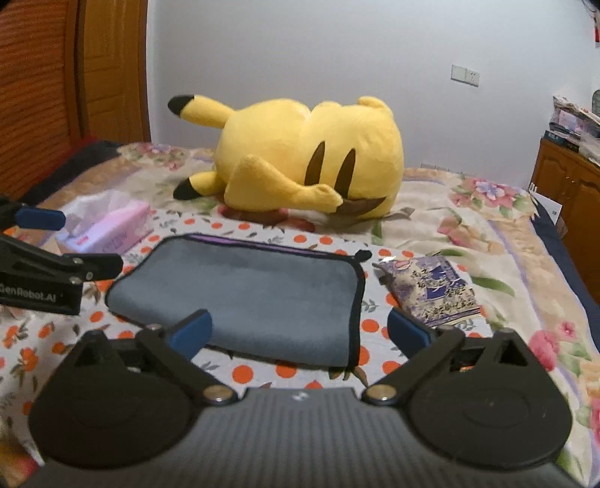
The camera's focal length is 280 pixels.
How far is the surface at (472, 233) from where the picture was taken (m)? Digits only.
0.540

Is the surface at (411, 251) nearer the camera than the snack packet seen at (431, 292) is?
no

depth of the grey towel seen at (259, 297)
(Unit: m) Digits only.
0.320

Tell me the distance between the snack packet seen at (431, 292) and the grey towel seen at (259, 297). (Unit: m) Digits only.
0.212

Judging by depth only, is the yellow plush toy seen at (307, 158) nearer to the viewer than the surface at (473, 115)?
yes

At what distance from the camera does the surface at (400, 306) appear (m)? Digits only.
0.338

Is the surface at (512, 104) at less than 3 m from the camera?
yes

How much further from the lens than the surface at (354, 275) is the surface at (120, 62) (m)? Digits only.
0.818

